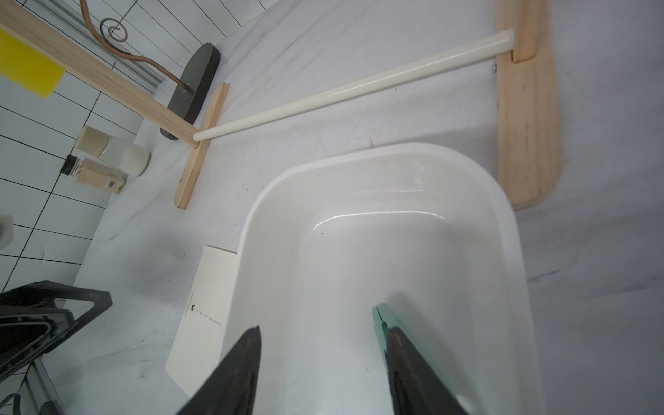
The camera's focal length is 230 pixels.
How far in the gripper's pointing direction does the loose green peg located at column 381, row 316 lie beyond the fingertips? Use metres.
0.042 metres

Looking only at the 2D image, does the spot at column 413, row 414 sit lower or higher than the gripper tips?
lower

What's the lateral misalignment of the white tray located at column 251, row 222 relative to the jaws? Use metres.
left by 0.056 metres

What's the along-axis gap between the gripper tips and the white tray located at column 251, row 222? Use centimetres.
9.1 centimetres

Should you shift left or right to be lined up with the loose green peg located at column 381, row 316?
right

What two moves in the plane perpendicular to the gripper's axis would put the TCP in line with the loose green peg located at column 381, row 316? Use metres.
right by 0.036 metres, then down by 0.037 metres

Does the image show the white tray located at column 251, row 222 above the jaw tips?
yes

